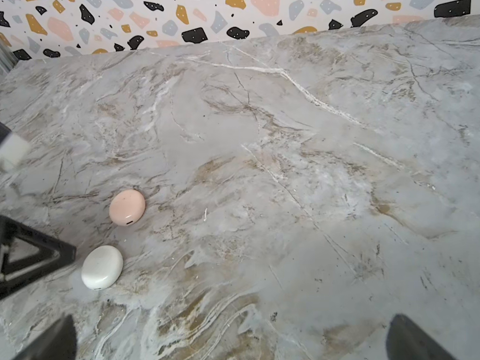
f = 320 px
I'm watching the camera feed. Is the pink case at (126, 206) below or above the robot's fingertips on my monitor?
above

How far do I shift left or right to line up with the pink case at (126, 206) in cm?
left: 13.9 cm

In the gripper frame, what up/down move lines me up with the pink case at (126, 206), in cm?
down: 16.7 cm

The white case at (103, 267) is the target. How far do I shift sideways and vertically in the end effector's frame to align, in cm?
left: 15.6 cm / down: 20.8 cm

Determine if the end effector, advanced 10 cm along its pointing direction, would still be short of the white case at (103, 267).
yes

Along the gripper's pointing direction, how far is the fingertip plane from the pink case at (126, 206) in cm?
approx. 29.4 cm

